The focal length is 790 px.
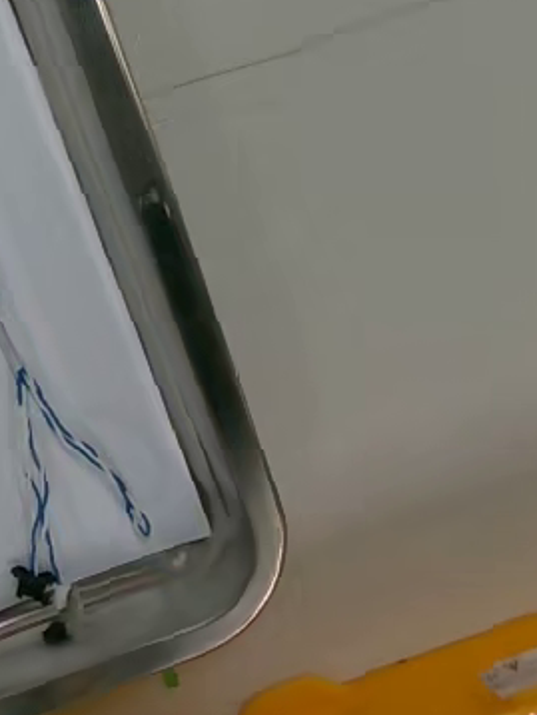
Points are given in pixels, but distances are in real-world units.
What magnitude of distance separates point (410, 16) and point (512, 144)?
2.04 inches

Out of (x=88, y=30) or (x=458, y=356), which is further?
(x=458, y=356)

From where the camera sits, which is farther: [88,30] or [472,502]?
[472,502]

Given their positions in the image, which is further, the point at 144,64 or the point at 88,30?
the point at 144,64

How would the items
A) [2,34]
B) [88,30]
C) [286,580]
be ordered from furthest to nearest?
[286,580] → [2,34] → [88,30]

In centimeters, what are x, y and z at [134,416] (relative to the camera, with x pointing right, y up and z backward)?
(-4.4, -2.0, -25.6)

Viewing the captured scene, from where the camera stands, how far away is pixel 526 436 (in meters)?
0.289

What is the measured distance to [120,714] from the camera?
0.273m

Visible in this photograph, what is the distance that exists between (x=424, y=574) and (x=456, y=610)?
0.067 ft

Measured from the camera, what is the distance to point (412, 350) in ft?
0.906

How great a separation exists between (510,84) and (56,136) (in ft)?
0.472

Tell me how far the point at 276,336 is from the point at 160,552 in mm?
83

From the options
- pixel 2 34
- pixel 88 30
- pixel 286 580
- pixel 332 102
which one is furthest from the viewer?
pixel 286 580

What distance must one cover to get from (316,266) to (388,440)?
0.066 metres

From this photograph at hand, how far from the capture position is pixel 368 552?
0.931ft

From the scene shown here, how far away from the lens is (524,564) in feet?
0.975

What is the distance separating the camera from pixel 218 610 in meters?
0.241

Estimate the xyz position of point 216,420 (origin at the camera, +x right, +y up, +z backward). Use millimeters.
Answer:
(-15, -19, -232)

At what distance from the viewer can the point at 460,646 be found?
293 mm

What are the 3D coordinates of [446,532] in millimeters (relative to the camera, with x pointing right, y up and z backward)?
(64, -64, -289)

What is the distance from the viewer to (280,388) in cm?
26.9

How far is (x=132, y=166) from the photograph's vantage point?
21.7 cm

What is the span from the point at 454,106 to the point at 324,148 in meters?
0.044
